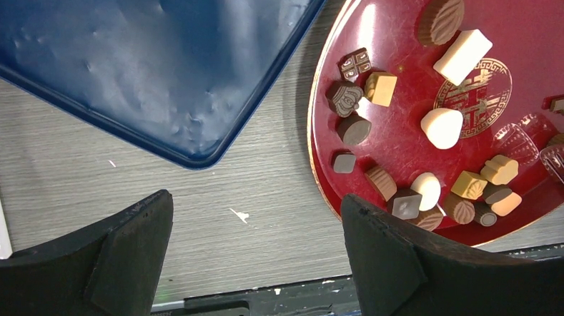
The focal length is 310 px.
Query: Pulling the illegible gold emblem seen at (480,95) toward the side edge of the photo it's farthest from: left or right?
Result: left
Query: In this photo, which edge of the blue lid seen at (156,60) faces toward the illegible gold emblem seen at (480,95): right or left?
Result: right
